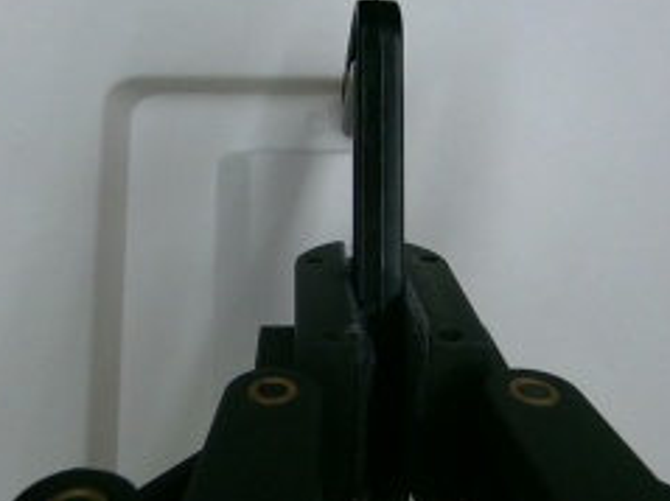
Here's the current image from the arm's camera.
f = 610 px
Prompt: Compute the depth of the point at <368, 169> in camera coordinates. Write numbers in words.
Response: Four inches

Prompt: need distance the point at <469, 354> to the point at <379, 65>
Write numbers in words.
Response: Two inches

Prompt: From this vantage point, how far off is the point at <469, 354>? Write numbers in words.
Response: Three inches

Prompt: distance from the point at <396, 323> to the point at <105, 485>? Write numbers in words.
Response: Two inches

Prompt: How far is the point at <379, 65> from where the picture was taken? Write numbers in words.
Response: Four inches

